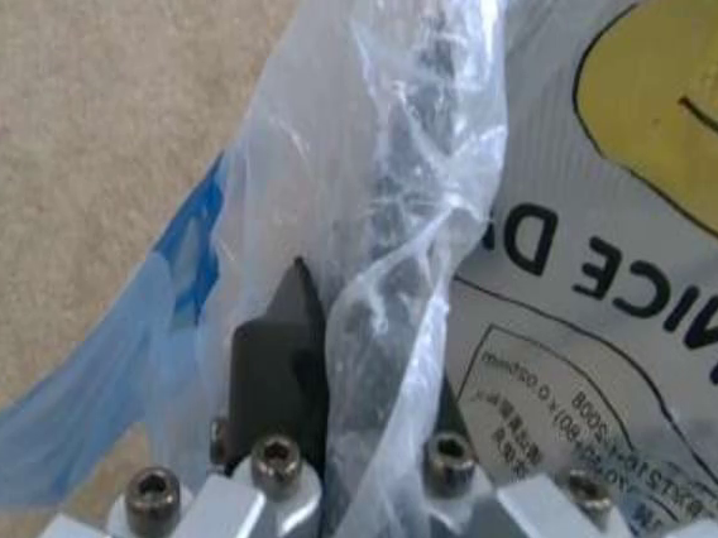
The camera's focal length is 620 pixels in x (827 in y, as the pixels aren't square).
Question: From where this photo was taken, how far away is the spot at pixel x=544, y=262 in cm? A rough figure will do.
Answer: 22

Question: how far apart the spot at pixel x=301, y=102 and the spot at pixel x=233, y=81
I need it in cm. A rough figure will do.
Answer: 37

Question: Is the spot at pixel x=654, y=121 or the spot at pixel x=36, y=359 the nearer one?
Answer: spot at pixel x=654, y=121

